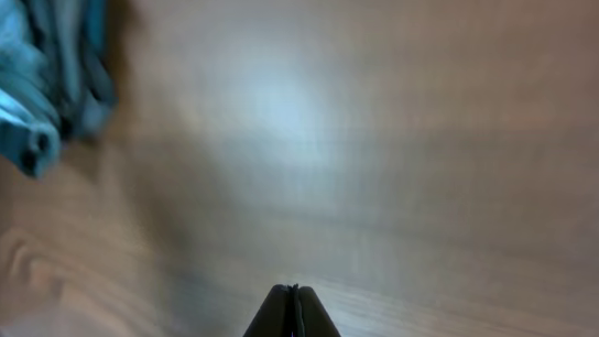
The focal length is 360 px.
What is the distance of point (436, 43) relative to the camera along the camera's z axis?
24.9cm

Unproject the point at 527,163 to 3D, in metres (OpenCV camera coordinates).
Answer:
(0.140, -0.003, 0.221)

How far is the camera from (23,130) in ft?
1.46

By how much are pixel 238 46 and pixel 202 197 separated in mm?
160

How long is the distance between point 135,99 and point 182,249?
20.0 centimetres

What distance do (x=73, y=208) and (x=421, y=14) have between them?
0.55 metres

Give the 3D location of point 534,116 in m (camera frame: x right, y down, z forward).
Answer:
(0.143, -0.032, 0.219)

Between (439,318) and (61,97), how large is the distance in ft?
1.60

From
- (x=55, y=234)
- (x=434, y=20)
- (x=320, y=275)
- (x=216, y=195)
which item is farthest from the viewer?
(x=55, y=234)

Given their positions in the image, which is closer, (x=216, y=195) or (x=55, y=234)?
(x=216, y=195)

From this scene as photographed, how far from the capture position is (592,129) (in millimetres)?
204

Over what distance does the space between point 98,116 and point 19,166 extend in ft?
0.41

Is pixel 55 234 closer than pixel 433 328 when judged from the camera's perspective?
No

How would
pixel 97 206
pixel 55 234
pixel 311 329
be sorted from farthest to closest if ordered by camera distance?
pixel 55 234 > pixel 97 206 > pixel 311 329

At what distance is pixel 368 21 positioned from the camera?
27.7 centimetres

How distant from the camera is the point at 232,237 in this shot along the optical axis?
35.6 centimetres

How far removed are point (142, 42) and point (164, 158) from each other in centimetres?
15.1

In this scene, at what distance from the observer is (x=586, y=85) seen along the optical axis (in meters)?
0.20

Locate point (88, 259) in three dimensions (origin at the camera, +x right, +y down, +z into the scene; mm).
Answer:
(-313, 135, 518)

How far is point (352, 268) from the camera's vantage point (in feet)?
0.94

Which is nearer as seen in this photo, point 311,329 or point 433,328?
point 311,329

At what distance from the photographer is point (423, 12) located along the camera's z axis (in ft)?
0.83

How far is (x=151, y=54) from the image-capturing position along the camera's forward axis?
42.9 centimetres
